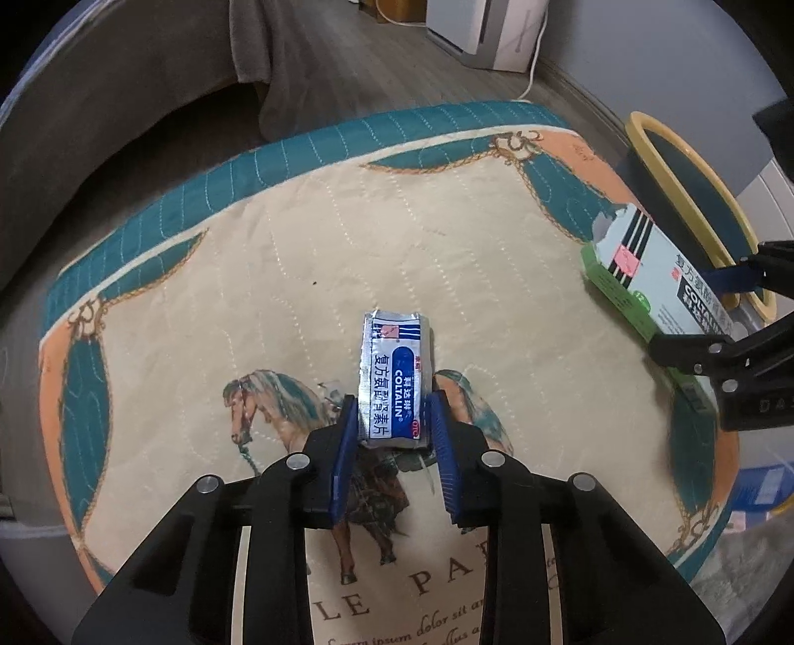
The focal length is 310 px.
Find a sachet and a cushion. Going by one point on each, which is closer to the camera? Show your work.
Sachet: pixel (395, 382), depth ≈ 11.9 cm
Cushion: pixel (248, 258), depth ≈ 14.7 cm
Depths: 11.9 < 14.7
Closer to the camera: sachet
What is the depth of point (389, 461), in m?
0.122
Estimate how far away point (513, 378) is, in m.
0.134
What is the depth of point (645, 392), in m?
0.127
